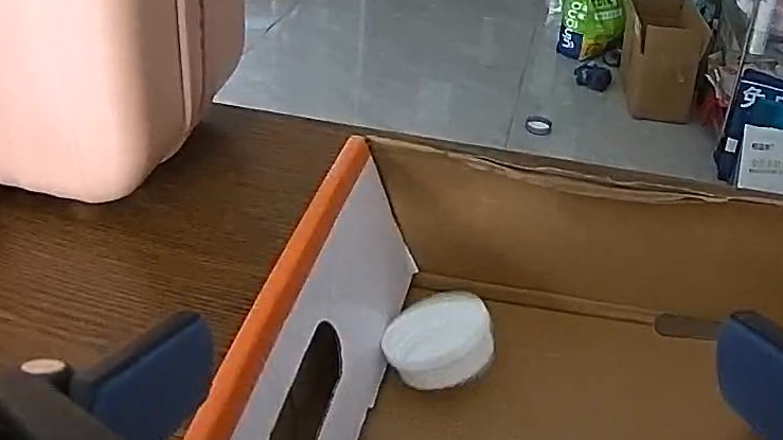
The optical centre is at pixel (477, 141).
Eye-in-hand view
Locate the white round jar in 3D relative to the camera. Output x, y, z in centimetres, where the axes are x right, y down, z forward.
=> (-1.1, 7.9, 28.2)
